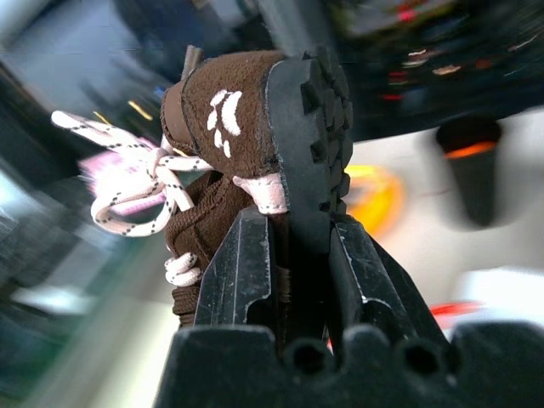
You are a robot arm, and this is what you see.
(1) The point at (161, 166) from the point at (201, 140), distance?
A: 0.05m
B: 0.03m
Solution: B
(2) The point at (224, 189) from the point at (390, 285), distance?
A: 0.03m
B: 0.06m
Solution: B
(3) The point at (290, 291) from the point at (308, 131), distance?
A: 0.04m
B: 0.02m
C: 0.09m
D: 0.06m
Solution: A
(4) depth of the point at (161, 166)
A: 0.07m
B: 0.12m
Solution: B
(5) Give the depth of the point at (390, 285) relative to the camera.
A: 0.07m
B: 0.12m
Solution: A
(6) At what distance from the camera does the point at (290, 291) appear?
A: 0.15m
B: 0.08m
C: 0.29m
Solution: B
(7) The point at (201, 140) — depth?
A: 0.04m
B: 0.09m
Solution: B
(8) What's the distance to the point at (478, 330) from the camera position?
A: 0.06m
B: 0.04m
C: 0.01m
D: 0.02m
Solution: A
